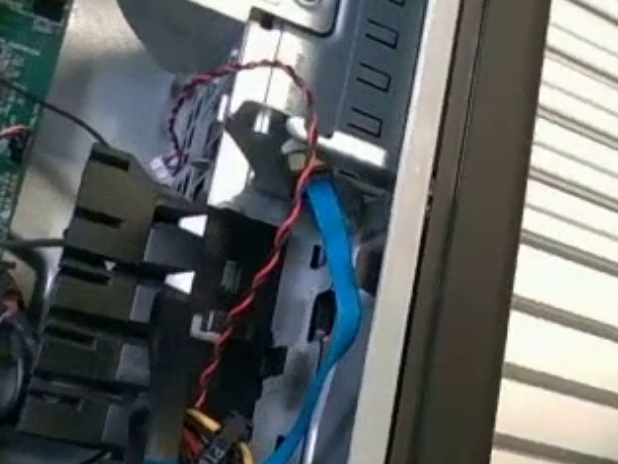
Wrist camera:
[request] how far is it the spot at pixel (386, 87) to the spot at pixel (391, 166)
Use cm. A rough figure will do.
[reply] I get 9 cm.
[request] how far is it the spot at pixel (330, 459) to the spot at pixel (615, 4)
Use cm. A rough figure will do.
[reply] I get 43 cm.
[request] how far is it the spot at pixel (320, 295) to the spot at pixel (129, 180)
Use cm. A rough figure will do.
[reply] I get 8 cm.
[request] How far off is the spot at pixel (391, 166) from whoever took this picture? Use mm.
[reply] Approximately 228 mm.
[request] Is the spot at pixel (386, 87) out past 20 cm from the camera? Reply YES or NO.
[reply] YES
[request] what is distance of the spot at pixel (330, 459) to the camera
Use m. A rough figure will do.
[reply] It's roughly 0.21 m from the lens.
